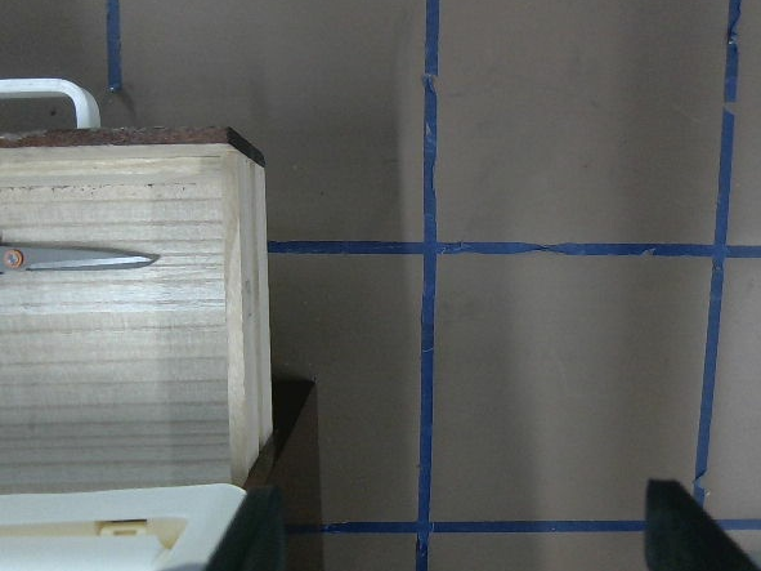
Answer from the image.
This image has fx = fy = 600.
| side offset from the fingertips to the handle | left: 0.236m |
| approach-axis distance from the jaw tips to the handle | 0.184m |
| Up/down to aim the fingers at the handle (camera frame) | up |
